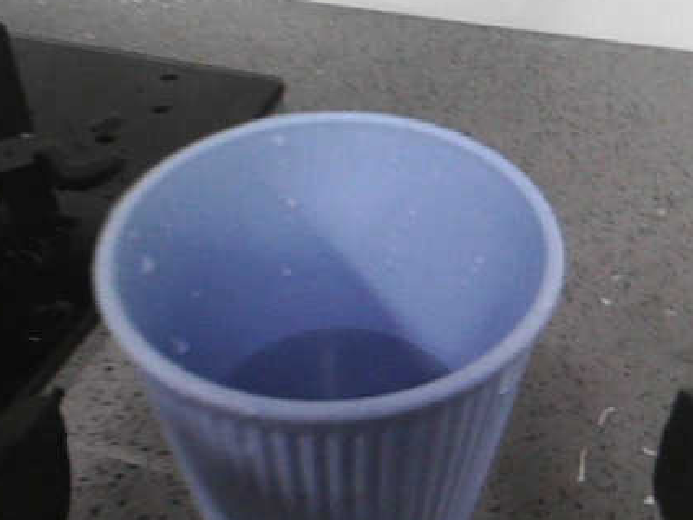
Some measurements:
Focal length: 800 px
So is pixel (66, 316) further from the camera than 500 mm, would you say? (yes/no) no
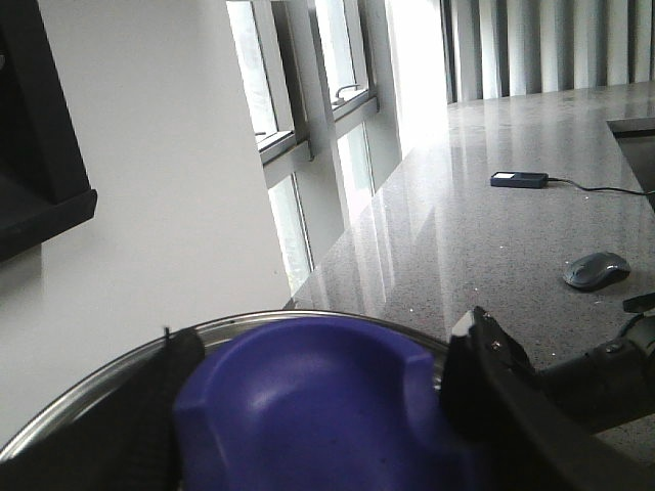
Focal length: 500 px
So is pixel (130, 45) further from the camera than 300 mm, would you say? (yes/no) yes
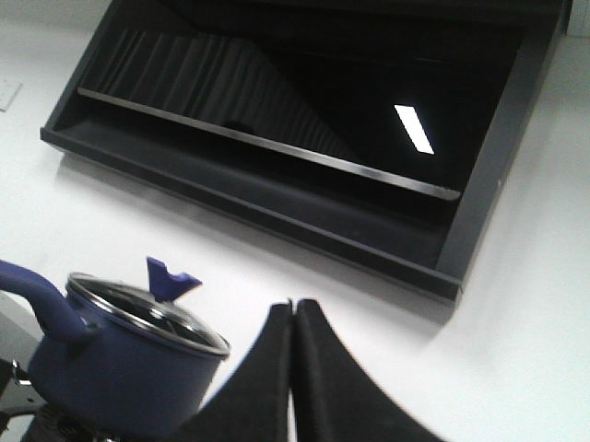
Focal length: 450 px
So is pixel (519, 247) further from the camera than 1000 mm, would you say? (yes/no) no
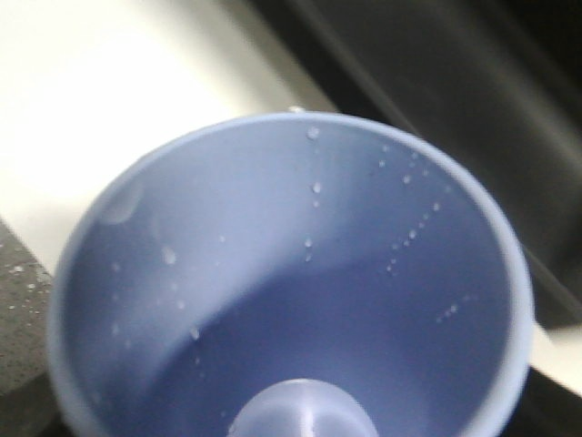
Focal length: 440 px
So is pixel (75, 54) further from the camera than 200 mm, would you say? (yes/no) yes
